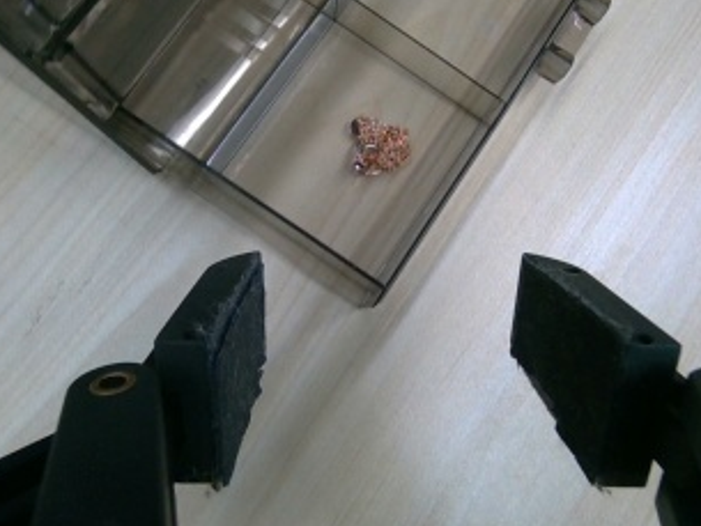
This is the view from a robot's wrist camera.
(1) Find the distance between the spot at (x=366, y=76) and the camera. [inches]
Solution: 7 inches
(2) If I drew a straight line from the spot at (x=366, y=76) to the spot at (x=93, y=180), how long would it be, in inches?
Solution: 4 inches
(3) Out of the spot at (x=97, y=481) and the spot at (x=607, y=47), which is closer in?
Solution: the spot at (x=97, y=481)
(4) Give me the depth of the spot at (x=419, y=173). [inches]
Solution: 7 inches
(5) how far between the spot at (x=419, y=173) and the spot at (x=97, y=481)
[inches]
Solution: 6 inches
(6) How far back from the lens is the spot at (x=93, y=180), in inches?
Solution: 7 inches
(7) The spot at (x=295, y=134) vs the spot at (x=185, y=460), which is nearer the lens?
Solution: the spot at (x=185, y=460)
